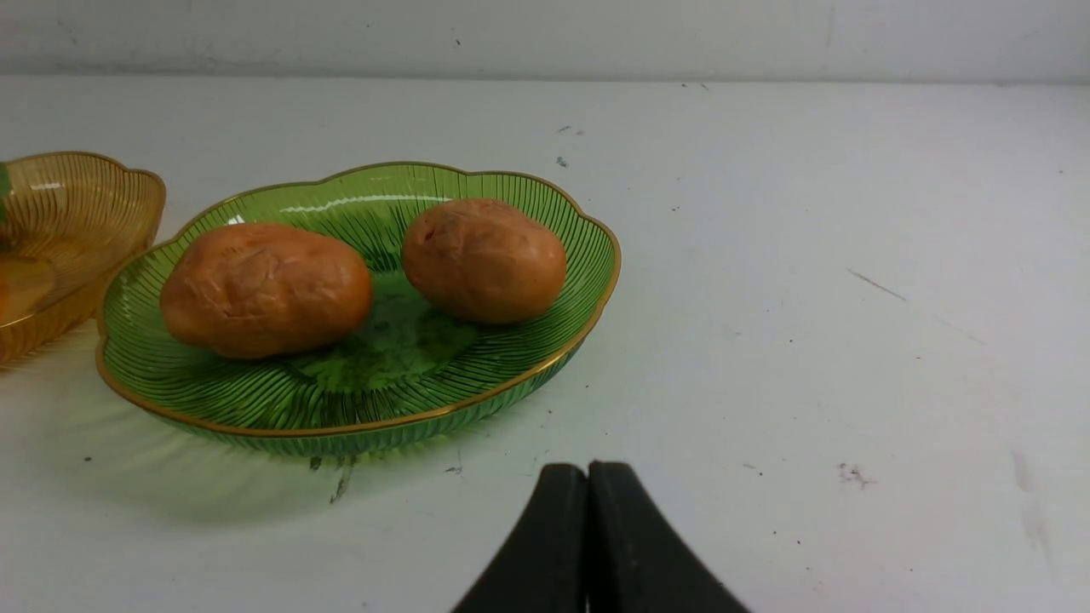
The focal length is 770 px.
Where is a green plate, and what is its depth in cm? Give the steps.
Pixel: (358, 409)
Edge pixels: (98, 370), (620, 261)
Size in pixels = √((620 - 98)² + (370 - 261)²) = 533 px
Real size ≈ 23.5 cm
Distance from the camera = focal length × real size / size in pixels = 770 × 23.5 / 533 = 33.9 cm
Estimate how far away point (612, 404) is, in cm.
36.0
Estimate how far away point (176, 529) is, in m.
0.306
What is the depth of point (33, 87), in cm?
77.0
